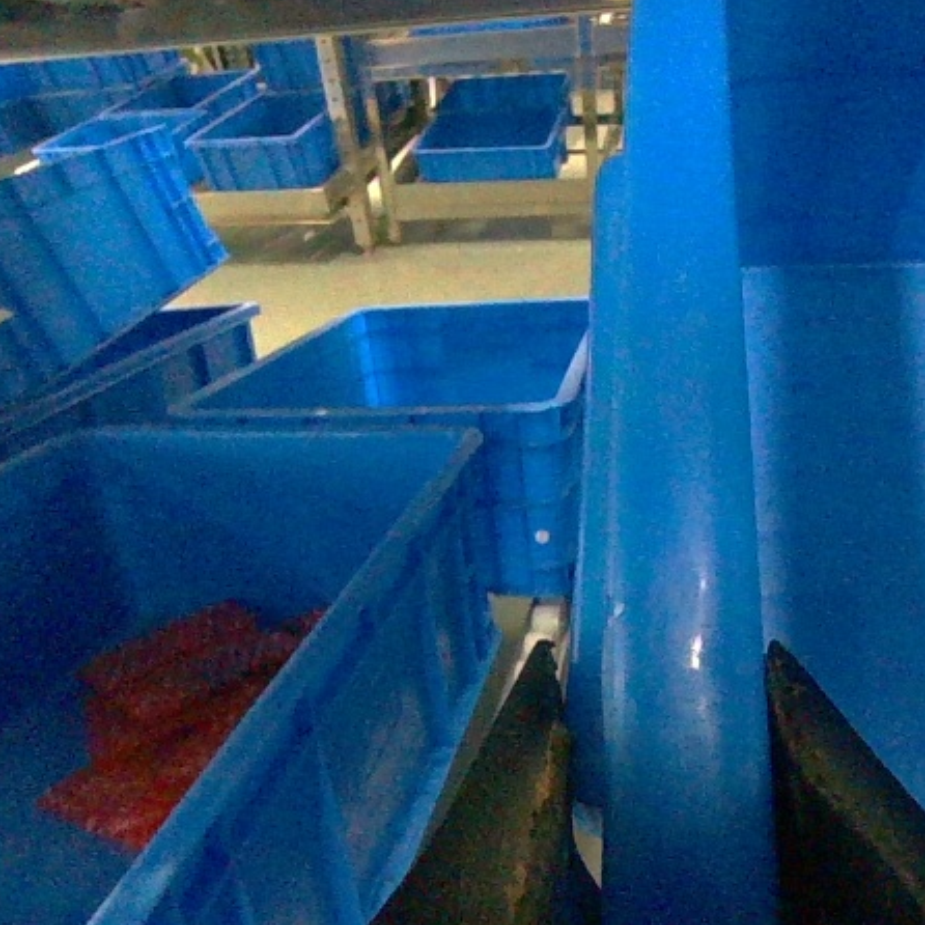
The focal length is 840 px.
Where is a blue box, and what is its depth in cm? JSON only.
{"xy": [86, 241], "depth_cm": 78.7}
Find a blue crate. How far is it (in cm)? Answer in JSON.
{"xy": [96, 538], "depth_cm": 62.5}
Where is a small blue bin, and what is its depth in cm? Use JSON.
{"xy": [179, 351], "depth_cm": 88.5}
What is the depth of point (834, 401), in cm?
26.3
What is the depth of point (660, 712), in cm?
7.9
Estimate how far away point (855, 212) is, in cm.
26.0
